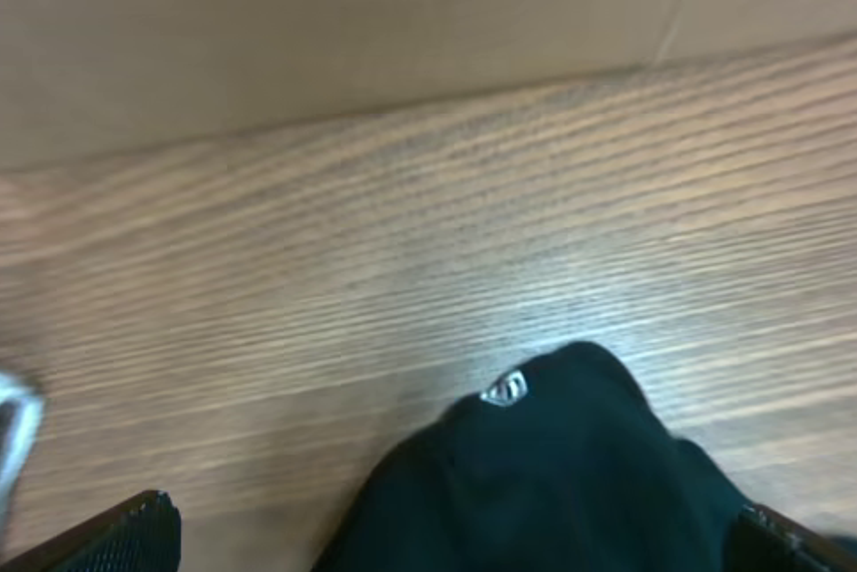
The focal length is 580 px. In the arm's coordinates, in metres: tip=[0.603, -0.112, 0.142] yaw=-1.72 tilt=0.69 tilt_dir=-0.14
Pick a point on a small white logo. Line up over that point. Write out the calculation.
Small white logo: at (508, 391)
Going straight down, the gripper lands at: (456, 488)
Gap right in the picture ~ 0.020 m
Gap up in the picture ~ 0.036 m
Picture right, in the arm's axes = (cos(yaw), sin(yaw)) = (cos(-1.72), sin(-1.72)) = (-0.149, -0.989)
Picture up, in the arm's axes = (-sin(yaw), cos(yaw)) = (0.989, -0.149)
Move = gap right * picture right + gap up * picture up = 0.020 * (-0.149, -0.989) + 0.036 * (0.989, -0.149) = (0.033, -0.025) m
Goal = tip + move = (0.603, -0.112) + (0.033, -0.025) = (0.636, -0.137) m
Distance to move = sqrt(0.033**2 + (-0.025)**2) = 0.041 m
Already lined up (within 0.02 m)? 0.041 >= 0.02, so no
